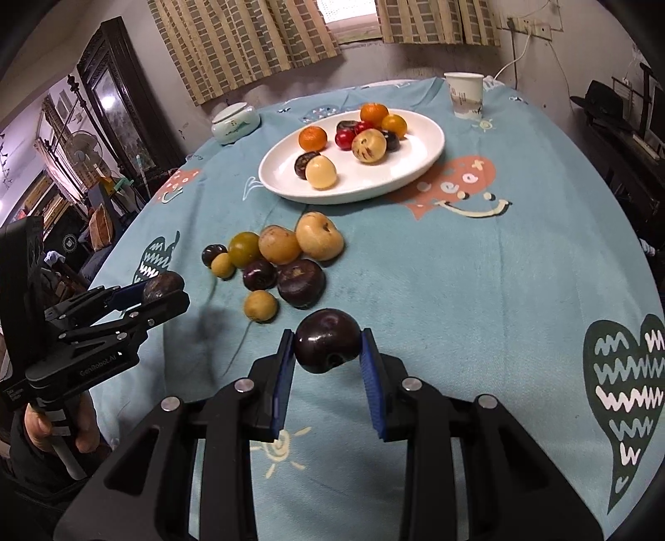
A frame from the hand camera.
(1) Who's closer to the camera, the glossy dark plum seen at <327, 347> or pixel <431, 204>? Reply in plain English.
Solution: Comparing the glossy dark plum seen at <327, 347> and pixel <431, 204>, the smaller distance from the camera belongs to the glossy dark plum seen at <327, 347>.
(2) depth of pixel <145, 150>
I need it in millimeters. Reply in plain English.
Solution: In this image, the depth of pixel <145, 150> is roughly 1240 millimetres.
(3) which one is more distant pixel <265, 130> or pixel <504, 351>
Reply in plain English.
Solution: In terms of distance to the camera, between pixel <265, 130> and pixel <504, 351> the larger belongs to pixel <265, 130>.
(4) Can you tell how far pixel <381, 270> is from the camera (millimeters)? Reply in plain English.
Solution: The photo places pixel <381, 270> at a depth of 208 millimetres.
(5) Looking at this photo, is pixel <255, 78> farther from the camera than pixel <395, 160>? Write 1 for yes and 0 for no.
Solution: 1
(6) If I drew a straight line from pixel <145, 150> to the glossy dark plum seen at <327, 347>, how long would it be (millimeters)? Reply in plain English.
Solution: Measured point to point, pixel <145, 150> and the glossy dark plum seen at <327, 347> are 1879 millimetres apart.
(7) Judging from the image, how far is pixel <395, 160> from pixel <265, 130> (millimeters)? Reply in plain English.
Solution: In the real scene, pixel <395, 160> and pixel <265, 130> are separated by 391 millimetres, point to point.
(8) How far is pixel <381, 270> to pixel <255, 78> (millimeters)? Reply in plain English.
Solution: In the real scene, pixel <381, 270> and pixel <255, 78> are separated by 1188 millimetres, point to point.
